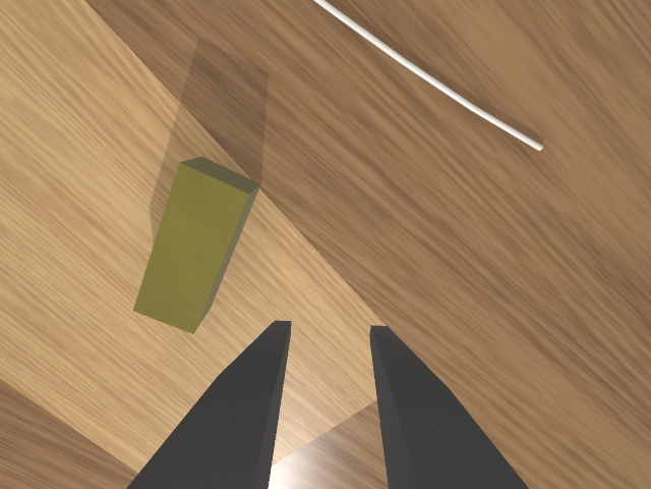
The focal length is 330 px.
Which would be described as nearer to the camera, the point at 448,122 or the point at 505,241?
the point at 448,122

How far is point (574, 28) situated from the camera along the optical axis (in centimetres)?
19.9

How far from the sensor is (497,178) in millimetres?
230

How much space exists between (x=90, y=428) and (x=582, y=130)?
1.567 feet

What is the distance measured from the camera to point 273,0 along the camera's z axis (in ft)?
0.644

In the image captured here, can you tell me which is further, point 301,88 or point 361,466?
point 361,466

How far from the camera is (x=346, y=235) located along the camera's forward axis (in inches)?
9.69

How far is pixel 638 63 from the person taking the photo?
8.06 inches

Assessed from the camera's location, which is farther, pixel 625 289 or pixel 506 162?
pixel 625 289

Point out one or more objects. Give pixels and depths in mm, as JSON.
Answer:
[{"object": "block", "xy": [194, 242], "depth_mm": 211}]

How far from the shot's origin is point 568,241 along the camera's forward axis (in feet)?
0.805

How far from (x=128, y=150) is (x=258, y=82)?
0.333ft

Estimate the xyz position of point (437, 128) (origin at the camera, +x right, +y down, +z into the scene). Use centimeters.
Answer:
(7.5, -7.7, 22.0)

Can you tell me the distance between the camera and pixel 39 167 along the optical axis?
0.760ft

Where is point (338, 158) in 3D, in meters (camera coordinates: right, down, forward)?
(0.009, -0.059, 0.227)

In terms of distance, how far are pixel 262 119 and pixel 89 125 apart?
0.384 feet

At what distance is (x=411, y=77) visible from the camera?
0.209 meters

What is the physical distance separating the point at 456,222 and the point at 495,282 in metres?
0.061
